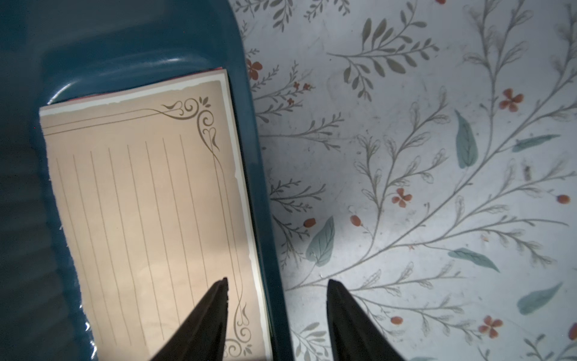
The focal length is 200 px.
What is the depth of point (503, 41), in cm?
12.6
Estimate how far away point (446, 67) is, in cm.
12.9
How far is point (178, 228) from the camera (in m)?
0.134
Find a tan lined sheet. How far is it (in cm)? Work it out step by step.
Location: (147, 177)
Edge pixels: (68, 245), (249, 213)
Apparent size = sqrt((249 - 68)^2 + (245 - 213)^2) = 184 px
Actual size: about 12.4 cm
Depth = focal length * actual size / apparent size = 200 * 12.4 / 184 = 13.5 cm
